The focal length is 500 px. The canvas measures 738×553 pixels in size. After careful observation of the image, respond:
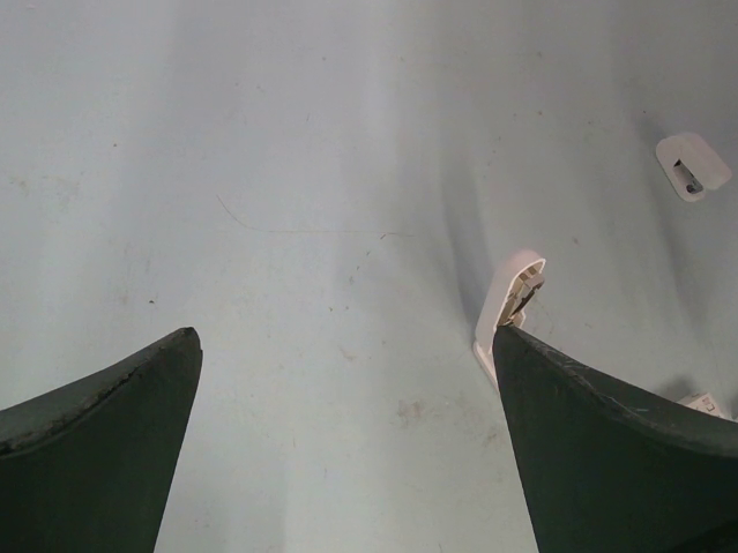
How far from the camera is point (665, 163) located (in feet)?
1.618

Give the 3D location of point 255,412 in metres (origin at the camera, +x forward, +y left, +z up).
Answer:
(0.357, 0.082, -0.099)

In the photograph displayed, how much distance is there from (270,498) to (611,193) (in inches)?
15.80

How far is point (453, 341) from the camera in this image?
402mm

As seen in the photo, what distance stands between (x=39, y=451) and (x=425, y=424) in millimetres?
333

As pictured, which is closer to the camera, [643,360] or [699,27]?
[643,360]

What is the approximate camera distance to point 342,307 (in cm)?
39.2

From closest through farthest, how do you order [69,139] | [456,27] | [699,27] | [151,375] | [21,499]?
[21,499] → [151,375] → [69,139] → [456,27] → [699,27]

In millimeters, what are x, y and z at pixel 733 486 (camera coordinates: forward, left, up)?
(57, -41, -24)

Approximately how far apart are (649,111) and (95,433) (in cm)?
58.1

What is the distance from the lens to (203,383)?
35.5 cm

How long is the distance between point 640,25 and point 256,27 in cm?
41.6

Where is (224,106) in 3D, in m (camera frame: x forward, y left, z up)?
(0.423, 0.125, 0.146)

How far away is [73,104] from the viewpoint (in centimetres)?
39.7

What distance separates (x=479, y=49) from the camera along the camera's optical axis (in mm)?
496

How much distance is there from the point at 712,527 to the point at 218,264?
360 millimetres

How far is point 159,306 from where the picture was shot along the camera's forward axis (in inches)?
14.36

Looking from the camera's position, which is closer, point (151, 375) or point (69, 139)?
point (151, 375)

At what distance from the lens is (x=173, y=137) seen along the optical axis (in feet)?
1.330

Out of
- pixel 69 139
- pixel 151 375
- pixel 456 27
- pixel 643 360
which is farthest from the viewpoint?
pixel 456 27

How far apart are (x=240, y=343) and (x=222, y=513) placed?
0.383 feet

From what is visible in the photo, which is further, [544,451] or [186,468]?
[186,468]

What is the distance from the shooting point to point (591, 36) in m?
0.531
